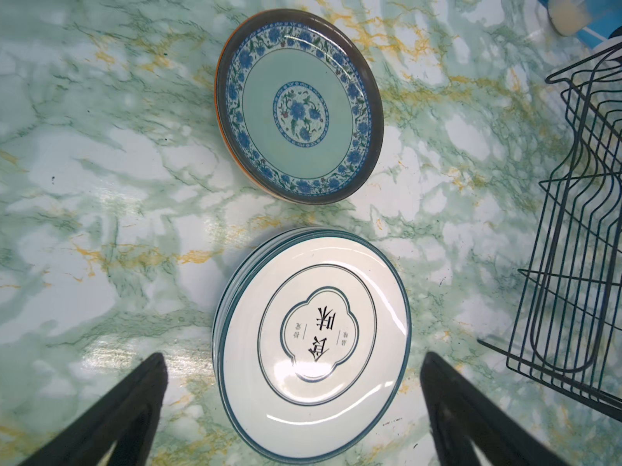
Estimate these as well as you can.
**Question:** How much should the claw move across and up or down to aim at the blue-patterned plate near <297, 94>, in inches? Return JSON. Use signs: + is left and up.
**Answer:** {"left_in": -0.3, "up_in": 3.0}

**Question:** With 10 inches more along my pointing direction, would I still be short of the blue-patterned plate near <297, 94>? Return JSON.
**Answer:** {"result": false}

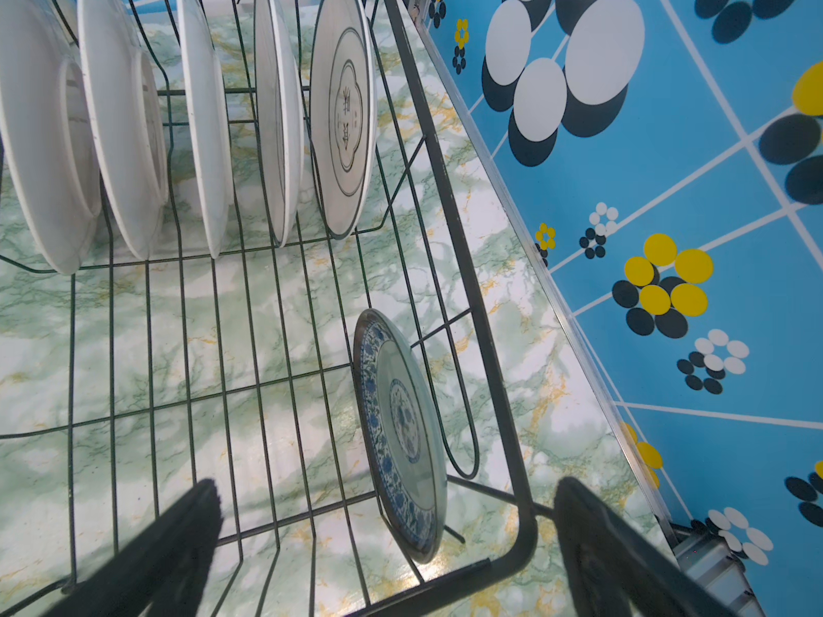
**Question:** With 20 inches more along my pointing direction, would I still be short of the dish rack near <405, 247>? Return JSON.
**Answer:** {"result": false}

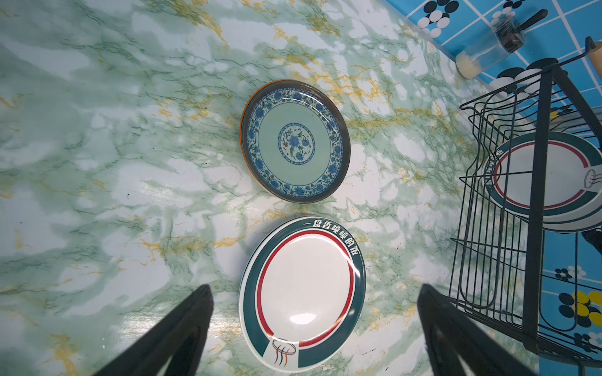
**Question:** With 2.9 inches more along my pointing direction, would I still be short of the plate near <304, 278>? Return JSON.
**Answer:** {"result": true}

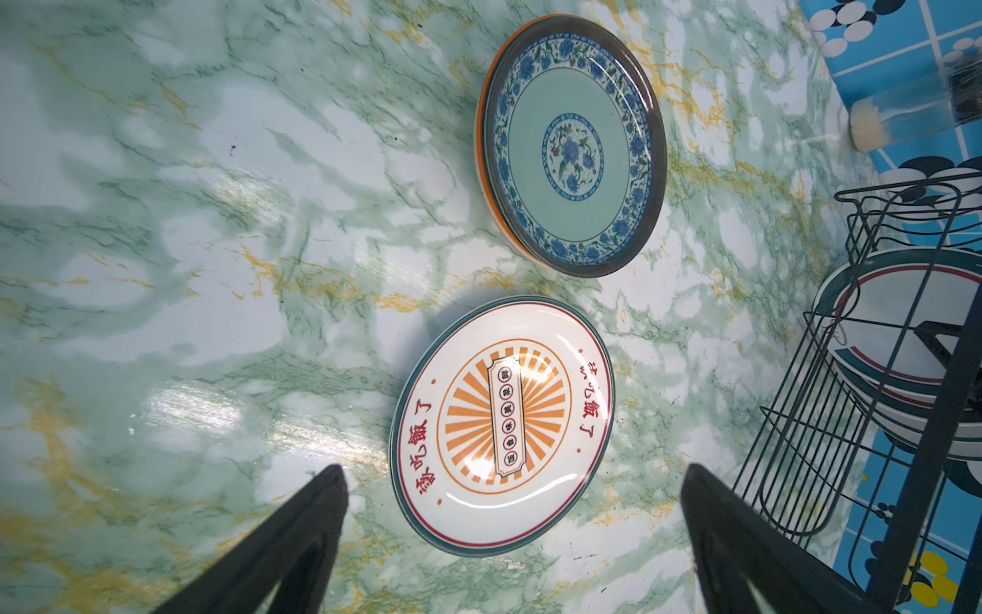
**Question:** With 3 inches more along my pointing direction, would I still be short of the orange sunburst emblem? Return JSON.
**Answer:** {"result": true}

